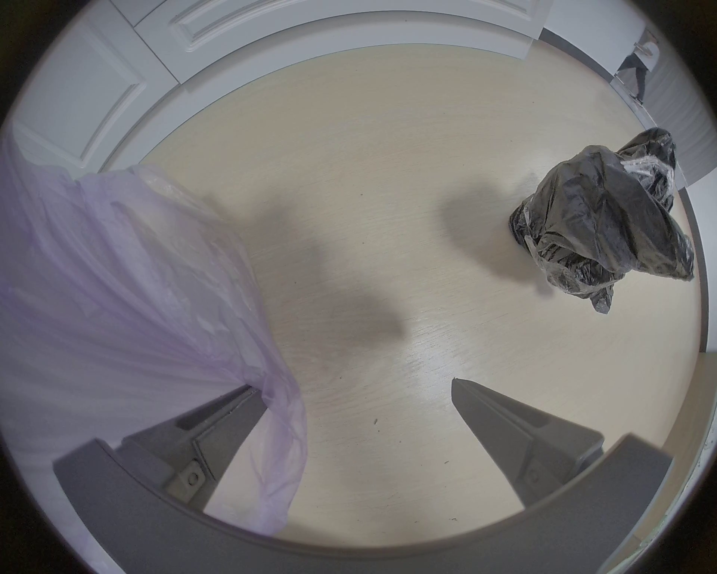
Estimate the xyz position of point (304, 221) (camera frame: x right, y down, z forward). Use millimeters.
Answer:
(-52, -65, 182)

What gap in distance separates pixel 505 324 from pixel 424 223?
0.397ft

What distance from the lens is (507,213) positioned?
0.163 meters

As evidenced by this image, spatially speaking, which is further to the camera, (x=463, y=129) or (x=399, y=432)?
(x=463, y=129)

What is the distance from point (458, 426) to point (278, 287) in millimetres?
214

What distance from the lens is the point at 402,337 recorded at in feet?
0.523

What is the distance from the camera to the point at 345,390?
15.8 centimetres

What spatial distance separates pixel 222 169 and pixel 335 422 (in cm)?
33.2

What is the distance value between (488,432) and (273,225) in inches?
8.85

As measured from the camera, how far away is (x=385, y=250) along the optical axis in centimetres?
17.0

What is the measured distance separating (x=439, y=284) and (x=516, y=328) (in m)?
0.089

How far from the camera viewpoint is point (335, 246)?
0.175 m

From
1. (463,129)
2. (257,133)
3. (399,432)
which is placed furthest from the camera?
(257,133)

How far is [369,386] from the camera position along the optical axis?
157mm

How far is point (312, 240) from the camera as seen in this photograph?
0.585 feet

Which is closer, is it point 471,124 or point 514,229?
point 514,229

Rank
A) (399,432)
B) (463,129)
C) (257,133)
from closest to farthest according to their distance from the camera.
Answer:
(399,432) → (463,129) → (257,133)

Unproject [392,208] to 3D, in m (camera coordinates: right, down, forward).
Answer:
(0.032, -0.075, 0.174)

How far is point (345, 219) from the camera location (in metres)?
0.178

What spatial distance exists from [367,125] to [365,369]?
0.876 ft

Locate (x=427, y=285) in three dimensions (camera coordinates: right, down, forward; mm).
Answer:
(60, -2, 163)

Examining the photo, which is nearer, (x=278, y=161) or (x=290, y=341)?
(x=290, y=341)

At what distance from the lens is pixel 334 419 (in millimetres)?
155
